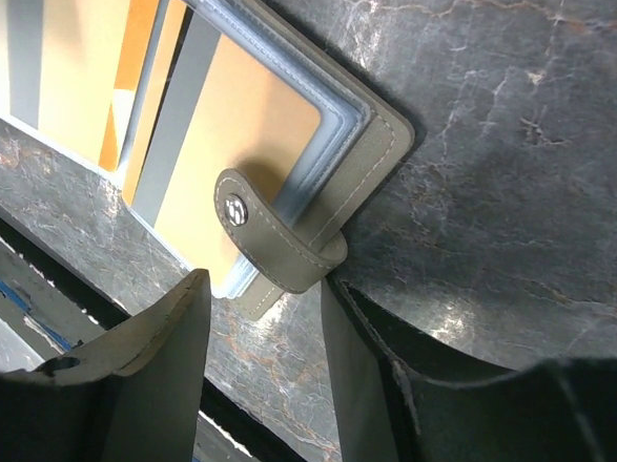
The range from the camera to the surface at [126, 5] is 5.1 inches.
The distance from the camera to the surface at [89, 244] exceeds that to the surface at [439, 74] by 5.0 inches.
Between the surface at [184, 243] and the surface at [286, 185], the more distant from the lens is the surface at [184, 243].
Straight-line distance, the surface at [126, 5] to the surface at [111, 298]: 6.7 inches.
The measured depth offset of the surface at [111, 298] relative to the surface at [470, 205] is 5.2 inches.
